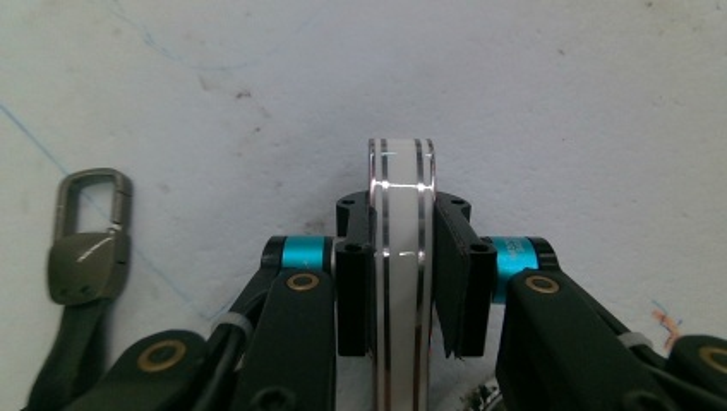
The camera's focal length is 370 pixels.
depth reading for the spot at pixel (239, 190) ... 123 millimetres
deeper of the spot at pixel (573, 48) and the white disc located at (403, 257) ... the spot at pixel (573, 48)
dist the white disc located at (403, 257) to the spot at pixel (695, 81) ... 124 millimetres
depth of the spot at pixel (554, 89) ... 127 millimetres
the spot at pixel (695, 81) depth estimate ... 126 millimetres
